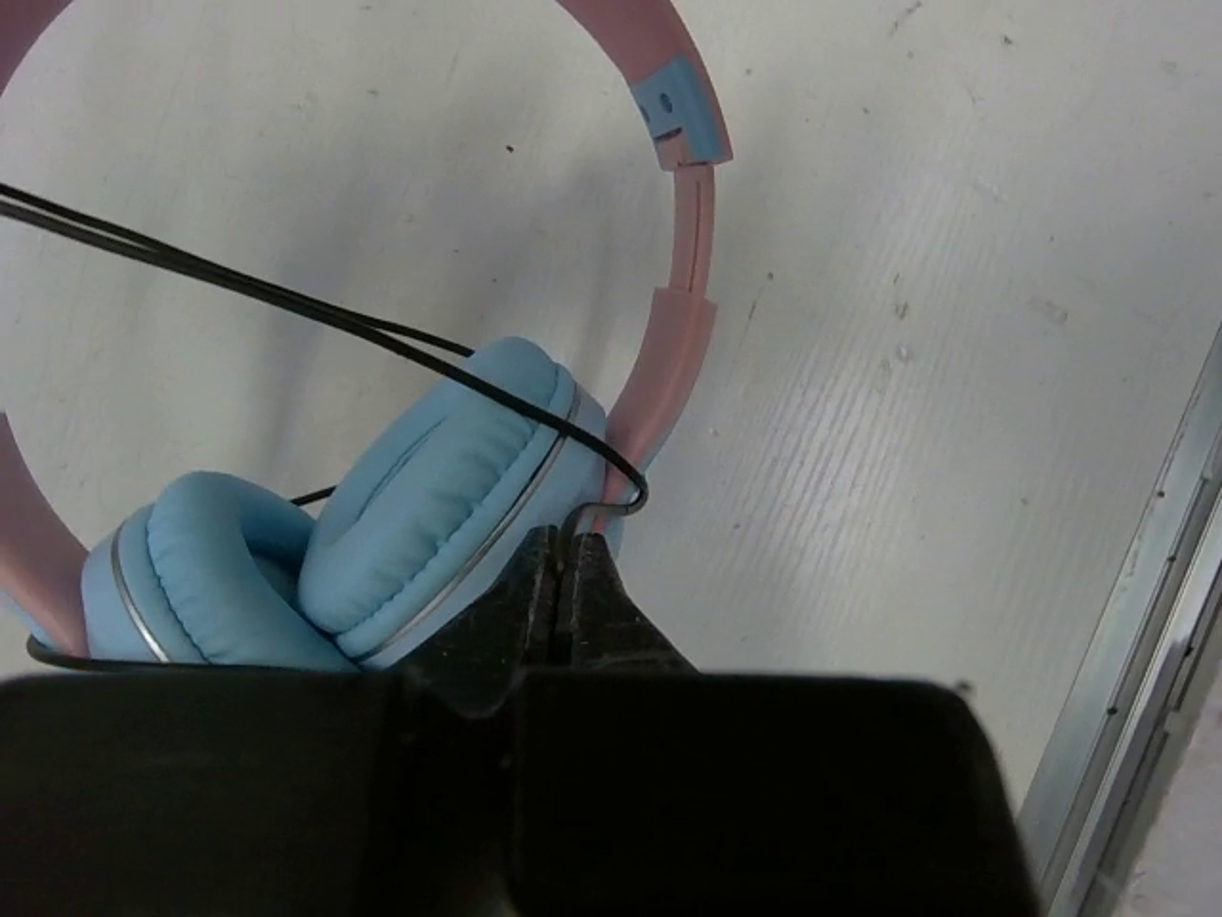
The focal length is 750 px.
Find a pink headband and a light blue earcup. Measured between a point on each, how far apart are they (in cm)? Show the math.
Pink headband: pixel (642, 37), depth ~ 16.6 cm
Light blue earcup: pixel (222, 574), depth ~ 14.3 cm
Offset in the image plane ~ 14.2 cm
Depth offset = 16.6 - 14.3 = 2.3 cm
Straight-line distance = sqrt(offset in the image plane**2 + depth offset**2) = sqrt(14.2**2 + 2.3**2) = 14.4 cm
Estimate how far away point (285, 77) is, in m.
0.27
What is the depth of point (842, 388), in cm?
26.8
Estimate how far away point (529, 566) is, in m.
0.12
